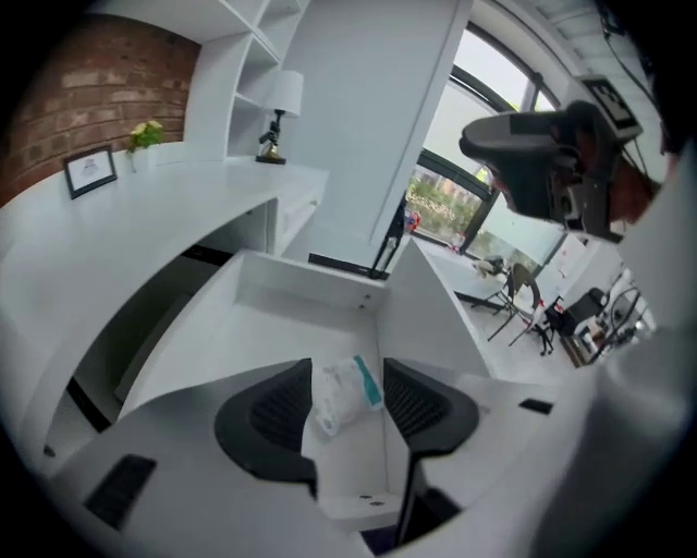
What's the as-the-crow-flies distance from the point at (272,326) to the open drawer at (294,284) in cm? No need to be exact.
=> 9
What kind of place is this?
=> It's a bright indoor room with white built-in furniture, a brick wall and large windows.
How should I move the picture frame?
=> Hold it gently by its edges and keep it upright so the front doesn't get scratched.
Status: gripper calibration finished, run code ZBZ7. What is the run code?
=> The run code is ZBZ7.
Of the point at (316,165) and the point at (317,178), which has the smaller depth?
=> point at (317,178)
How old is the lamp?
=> Can't tell from the photo.
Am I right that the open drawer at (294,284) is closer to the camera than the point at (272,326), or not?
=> No.
